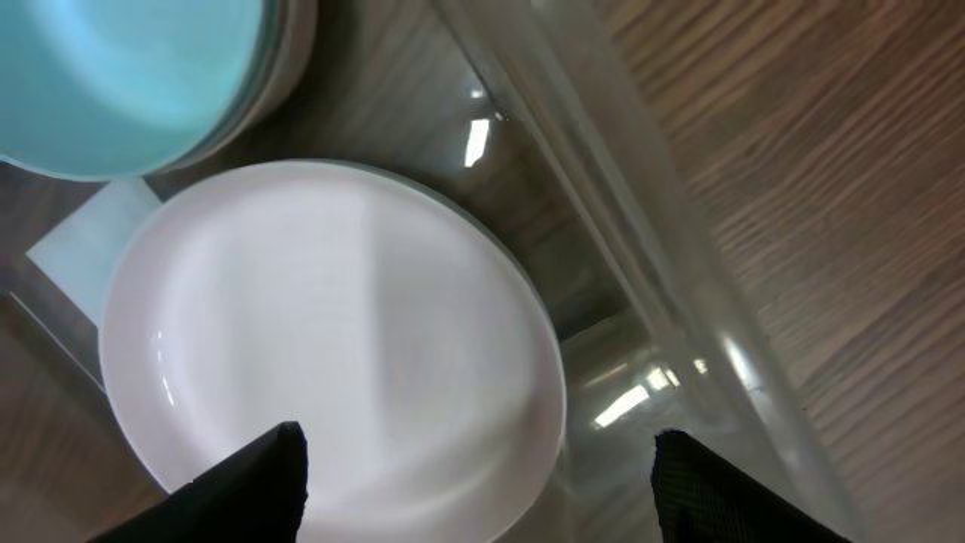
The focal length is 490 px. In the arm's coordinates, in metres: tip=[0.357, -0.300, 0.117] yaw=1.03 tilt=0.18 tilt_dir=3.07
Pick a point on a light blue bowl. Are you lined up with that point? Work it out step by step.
Light blue bowl: at (125, 70)
Spot straight below the gripper: (502, 289)
Gap right in the picture ≈ -0.135 m
Gap up in the picture ≈ 0.077 m
Picture right, in the arm's axes = (cos(yaw), sin(yaw)) = (cos(1.03), sin(1.03)) = (0.515, 0.857)
Picture up, in the arm's axes = (-sin(yaw), cos(yaw)) = (-0.857, 0.515)
Move = gap right × picture right + gap up × picture up = -0.135 × (0.515, 0.857) + 0.077 × (-0.857, 0.515) = (-0.136, -0.076) m
Target = tip + move = (0.357, -0.300) + (-0.136, -0.076) = (0.221, -0.376) m
Distance to move = √((-0.136)² + (-0.076)²) = 0.156 m
Lined up (within 0.02 m)? 0.156 ≥ 0.02, so no
